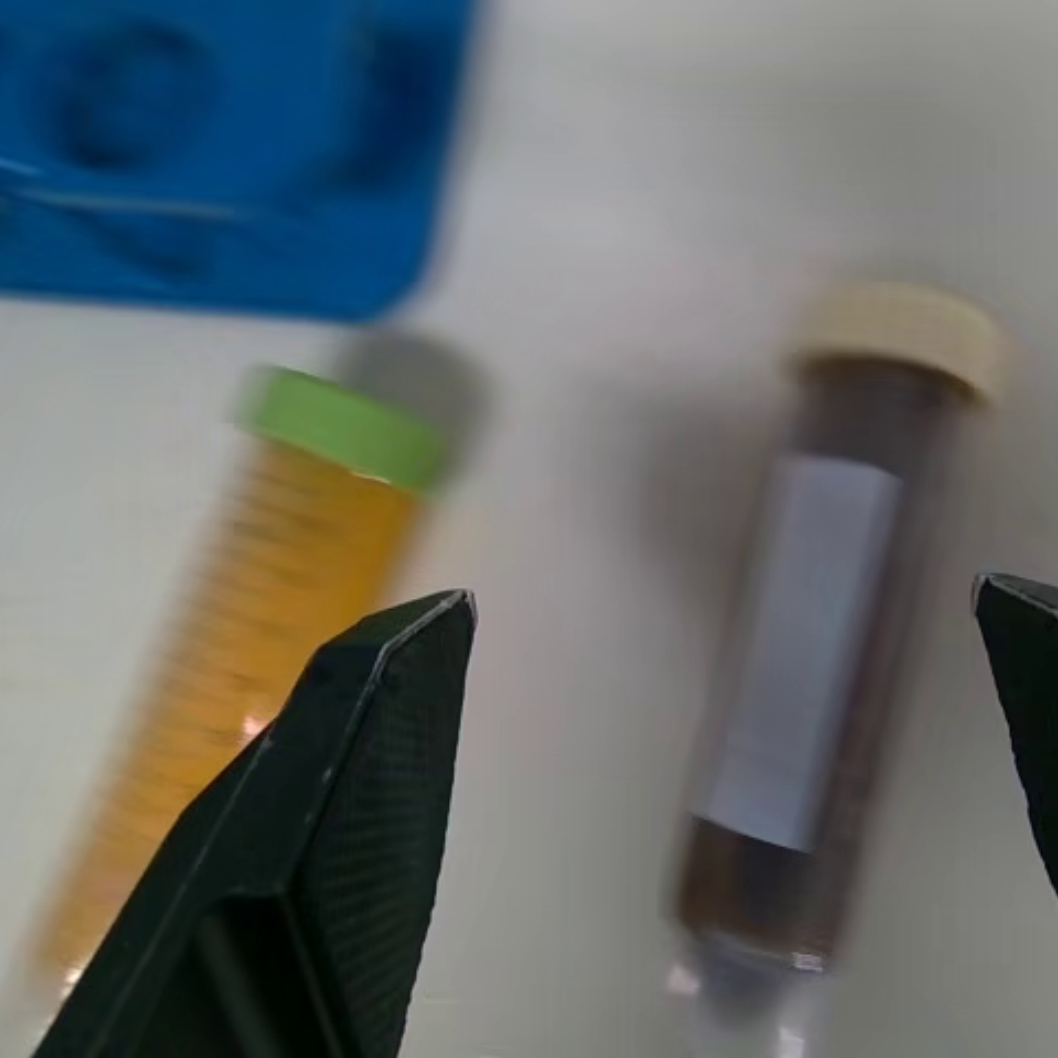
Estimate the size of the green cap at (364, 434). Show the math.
Actual size ≈ 3.5 cm
Endpoints: (253, 392), (440, 464)
Apparent size = sqrt((440 - 253)^2 + (464 - 392)^2) = 200 px
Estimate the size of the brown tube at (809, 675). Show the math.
Actual size ≈ 10.2 cm
Endpoints: (733, 943), (921, 288)
Apparent size = sqrt((921 - 733)^2 + (943 - 288)^2) = 681 px
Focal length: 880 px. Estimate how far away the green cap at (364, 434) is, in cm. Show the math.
Distance = focal length * actual size / apparent size = 880 * 3.5 / 200 = 15.4 cm
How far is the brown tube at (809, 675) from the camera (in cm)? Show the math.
Distance = focal length * actual size / apparent size = 880 * 10.2 / 681 = 13.2 cm
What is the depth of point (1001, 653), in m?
0.096
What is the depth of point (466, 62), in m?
0.166
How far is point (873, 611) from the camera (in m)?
0.128
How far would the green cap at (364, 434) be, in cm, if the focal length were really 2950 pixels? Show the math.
Distance = focal length * actual size / apparent size = 2950 * 3.5 / 200 = 51.6 cm
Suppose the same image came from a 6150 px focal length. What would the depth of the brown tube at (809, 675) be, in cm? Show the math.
Distance = focal length * actual size / apparent size = 6150 * 10.2 / 681 = 92.1 cm
